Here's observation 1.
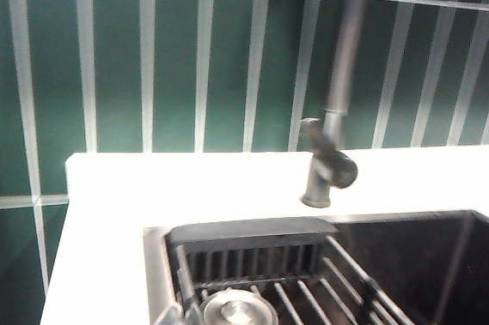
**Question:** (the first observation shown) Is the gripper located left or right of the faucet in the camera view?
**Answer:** left

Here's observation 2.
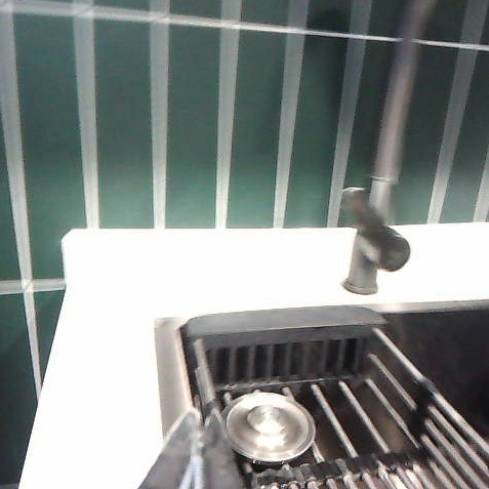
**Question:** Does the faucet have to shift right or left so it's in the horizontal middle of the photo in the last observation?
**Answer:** left

